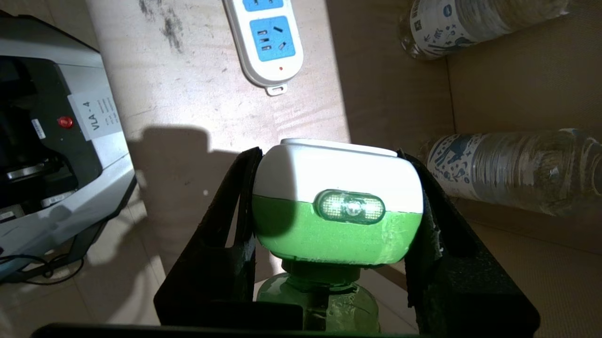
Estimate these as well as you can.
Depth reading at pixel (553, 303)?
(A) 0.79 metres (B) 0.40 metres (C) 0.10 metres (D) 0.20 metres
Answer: (D) 0.20 metres
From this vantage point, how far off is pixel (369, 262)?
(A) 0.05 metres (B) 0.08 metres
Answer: (B) 0.08 metres
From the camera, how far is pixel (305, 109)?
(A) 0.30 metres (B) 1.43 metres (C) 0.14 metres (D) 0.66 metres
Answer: (A) 0.30 metres
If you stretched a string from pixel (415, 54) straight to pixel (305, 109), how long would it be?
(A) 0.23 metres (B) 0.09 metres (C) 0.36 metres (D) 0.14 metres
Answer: (D) 0.14 metres
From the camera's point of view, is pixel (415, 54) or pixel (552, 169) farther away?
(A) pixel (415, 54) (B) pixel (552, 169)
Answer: (A) pixel (415, 54)
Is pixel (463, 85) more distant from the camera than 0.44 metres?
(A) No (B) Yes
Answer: (A) No
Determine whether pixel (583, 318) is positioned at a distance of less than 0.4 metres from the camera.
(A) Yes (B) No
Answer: (A) Yes
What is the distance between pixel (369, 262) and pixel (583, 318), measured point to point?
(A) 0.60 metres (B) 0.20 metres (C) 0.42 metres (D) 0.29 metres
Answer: (B) 0.20 metres
